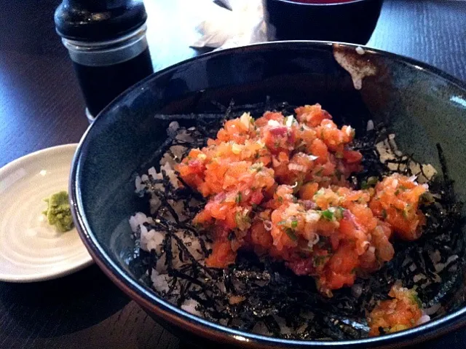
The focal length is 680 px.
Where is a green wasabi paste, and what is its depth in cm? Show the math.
Location: (59, 211)
Endpoints: (54, 194), (64, 232)
Size in the image = √((64 − 54)² + (232 − 194)²) = 39 px
Actual size ≈ 2.0 cm
Distance from the camera = focal length × actual size / size in the image = 680 × 2.0 / 39 = 34.9 cm
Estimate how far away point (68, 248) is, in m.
0.338
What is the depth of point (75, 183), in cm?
28.2
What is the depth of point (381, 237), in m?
0.292
